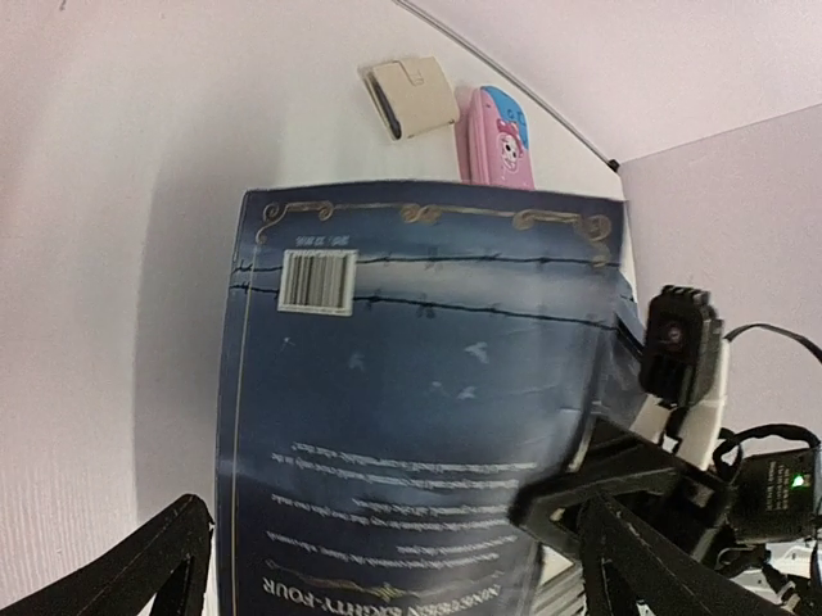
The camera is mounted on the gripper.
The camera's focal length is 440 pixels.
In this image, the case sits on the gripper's right.
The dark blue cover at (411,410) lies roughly 4.5 centimetres from the fingertips.
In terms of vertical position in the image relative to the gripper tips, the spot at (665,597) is further down.
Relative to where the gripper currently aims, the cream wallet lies 0.8 centimetres to the right and 9.6 centimetres up.
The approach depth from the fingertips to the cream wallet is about 38.2 centimetres.
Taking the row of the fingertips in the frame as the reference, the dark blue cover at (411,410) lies above it.
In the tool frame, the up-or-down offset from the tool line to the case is 5.9 centimetres up.
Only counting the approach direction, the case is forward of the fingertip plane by 42.1 centimetres.
